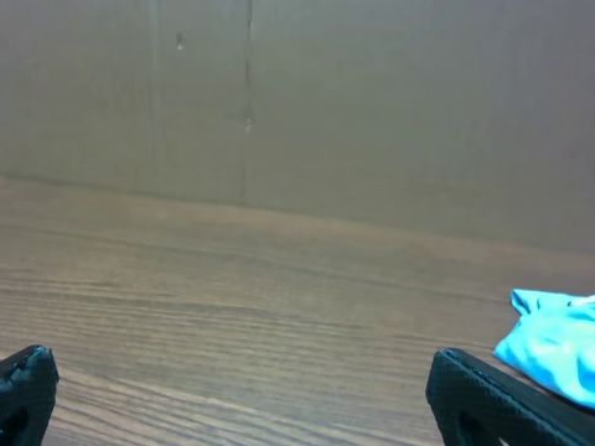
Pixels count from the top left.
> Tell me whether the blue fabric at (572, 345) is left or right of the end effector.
right
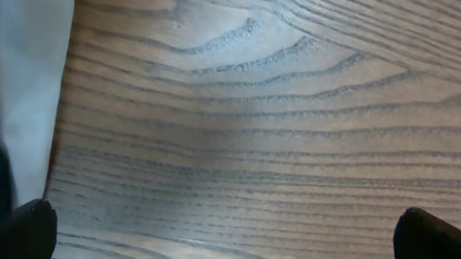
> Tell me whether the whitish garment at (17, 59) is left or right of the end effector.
left
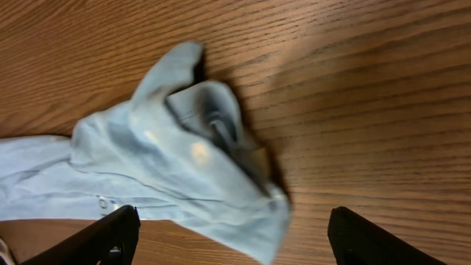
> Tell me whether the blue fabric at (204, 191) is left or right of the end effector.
left
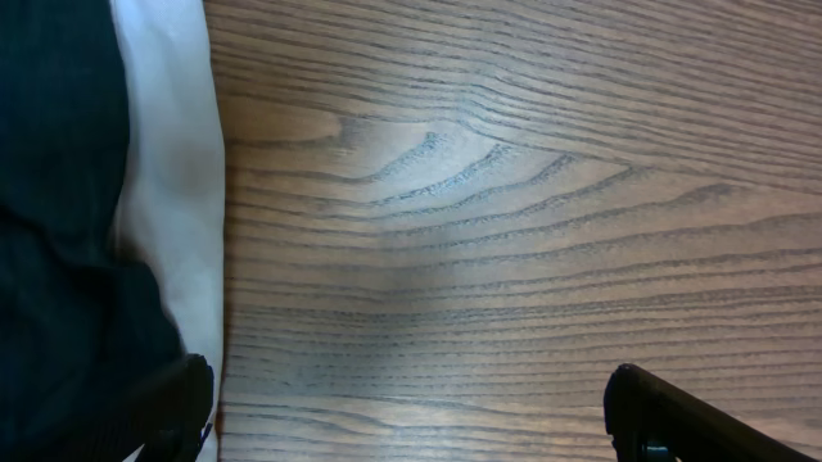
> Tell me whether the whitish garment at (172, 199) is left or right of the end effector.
left
